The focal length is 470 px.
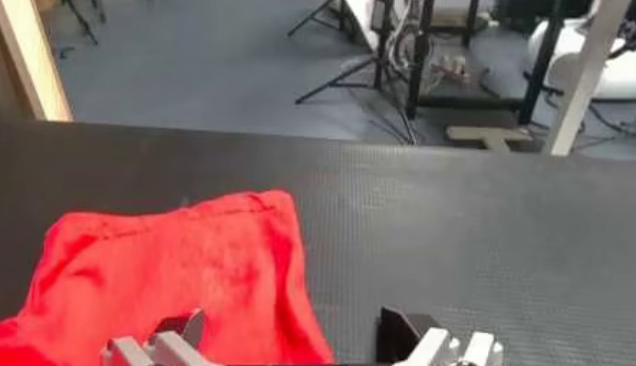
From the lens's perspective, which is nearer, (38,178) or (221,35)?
(38,178)

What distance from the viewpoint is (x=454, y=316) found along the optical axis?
8.95 inches

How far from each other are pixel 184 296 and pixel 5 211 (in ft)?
0.445

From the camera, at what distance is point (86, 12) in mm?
3411

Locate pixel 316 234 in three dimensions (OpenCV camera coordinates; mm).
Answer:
(-1, 30, 270)

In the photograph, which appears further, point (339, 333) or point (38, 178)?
point (38, 178)

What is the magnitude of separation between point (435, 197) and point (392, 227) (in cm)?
4.3

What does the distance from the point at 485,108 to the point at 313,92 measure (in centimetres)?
76.7

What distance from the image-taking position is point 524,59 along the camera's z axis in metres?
2.788

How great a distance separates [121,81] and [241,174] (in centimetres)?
243.3

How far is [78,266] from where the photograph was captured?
0.685ft

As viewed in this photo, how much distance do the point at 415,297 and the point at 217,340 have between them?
0.330 feet

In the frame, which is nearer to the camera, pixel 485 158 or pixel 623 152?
pixel 485 158

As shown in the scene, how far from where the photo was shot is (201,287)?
238mm

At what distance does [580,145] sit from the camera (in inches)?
78.91

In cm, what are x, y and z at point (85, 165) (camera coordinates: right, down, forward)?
(-16.3, -1.2, 31.8)

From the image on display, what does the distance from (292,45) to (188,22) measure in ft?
2.853

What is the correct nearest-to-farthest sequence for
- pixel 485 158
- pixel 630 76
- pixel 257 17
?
pixel 485 158 < pixel 630 76 < pixel 257 17

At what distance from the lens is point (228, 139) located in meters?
0.353

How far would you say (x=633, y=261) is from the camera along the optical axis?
265 millimetres

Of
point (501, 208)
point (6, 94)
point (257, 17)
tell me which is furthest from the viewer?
point (257, 17)

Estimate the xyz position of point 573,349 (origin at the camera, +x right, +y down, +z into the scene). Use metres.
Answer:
(0.113, 0.074, 0.216)

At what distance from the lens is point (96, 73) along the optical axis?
99.69 inches
